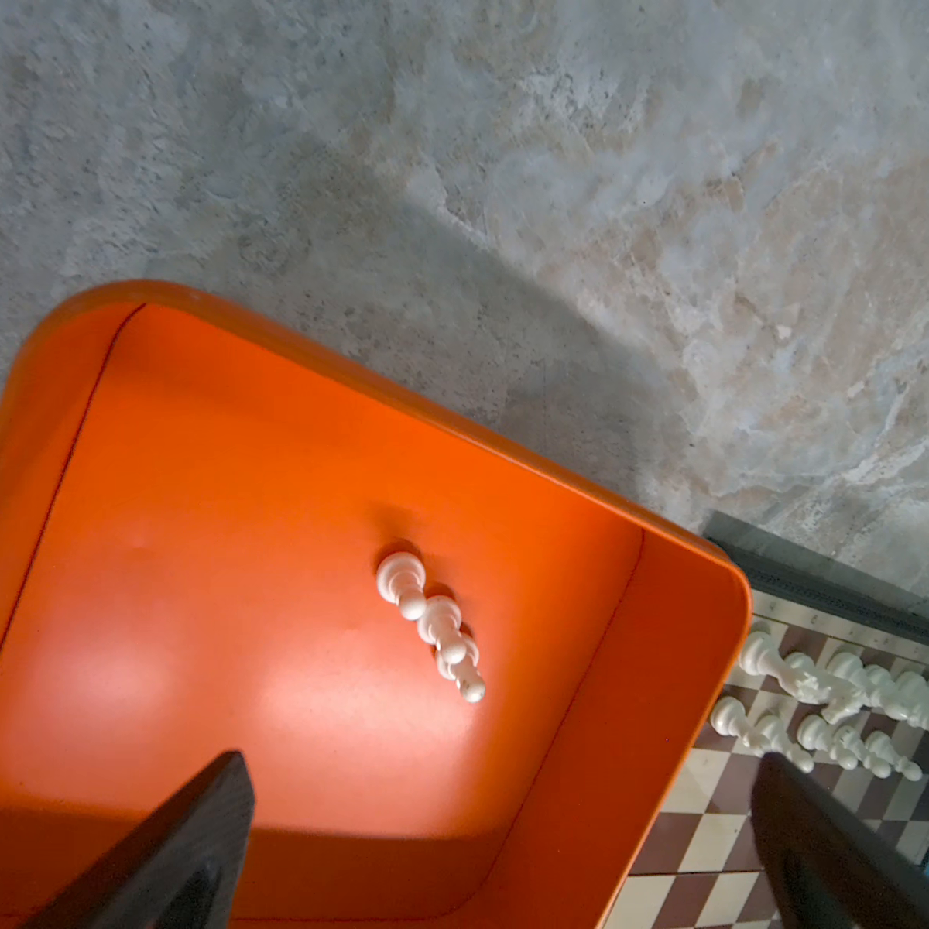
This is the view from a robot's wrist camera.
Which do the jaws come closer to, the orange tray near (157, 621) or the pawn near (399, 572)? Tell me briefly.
The pawn, it's closer.
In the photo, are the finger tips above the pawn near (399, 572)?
No.
